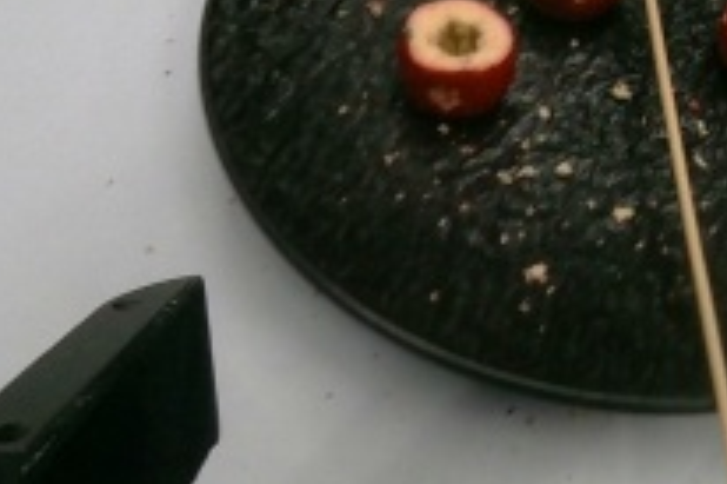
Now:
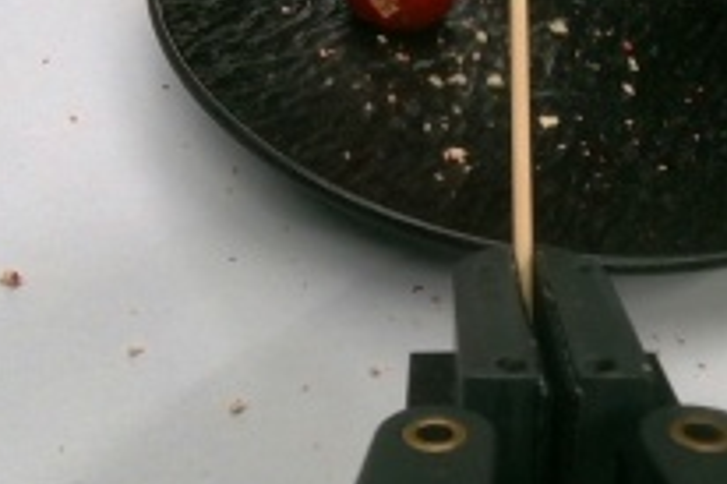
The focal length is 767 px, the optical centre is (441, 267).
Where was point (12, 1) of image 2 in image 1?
[63, 111]
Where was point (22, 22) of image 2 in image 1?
[78, 136]
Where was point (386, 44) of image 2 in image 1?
[448, 134]
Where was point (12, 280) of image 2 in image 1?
hidden
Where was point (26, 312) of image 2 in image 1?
hidden
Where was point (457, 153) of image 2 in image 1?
[538, 271]
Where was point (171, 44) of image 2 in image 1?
[241, 185]
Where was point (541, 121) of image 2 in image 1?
[616, 214]
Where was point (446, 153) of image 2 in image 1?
[527, 273]
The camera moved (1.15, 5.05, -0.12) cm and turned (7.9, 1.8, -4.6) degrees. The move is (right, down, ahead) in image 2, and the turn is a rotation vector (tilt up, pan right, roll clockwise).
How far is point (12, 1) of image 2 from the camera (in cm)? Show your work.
In image 1: (63, 111)
Lens distortion: small
Corrected for the turn = (63, 111) rotated by (-7.9, -1.8, 4.6) degrees = (50, 187)
Parallax in y = 187 − 1 = 186 px
Pixels from centre = 187 − 267 = -80 px
Depth = (focal length × move down − pixels from centre × move ahead) / parallax = (767 × 5.05 − (-80) × (-0.12)) / 186 = (3873.35 − 9.6) / 186 = 3863.75 / 186 = 20.8 cm
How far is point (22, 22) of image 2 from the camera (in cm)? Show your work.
In image 1: (78, 136)
Lens distortion: small
Corrected for the turn = (78, 136) rotated by (-7.9, -1.8, 4.6) degrees = (62, 212)
Parallax in y = 212 − 22 = 190 px
Pixels from centre = 212 − 267 = -55 px
Depth = (focal length × move down − pixels from centre × move ahead) / parallax = (767 × 5.05 − (-55) × (-0.12)) / 190 = (3873.35 − 6.6) / 190 = 3866.75 / 190 = 20.4 cm
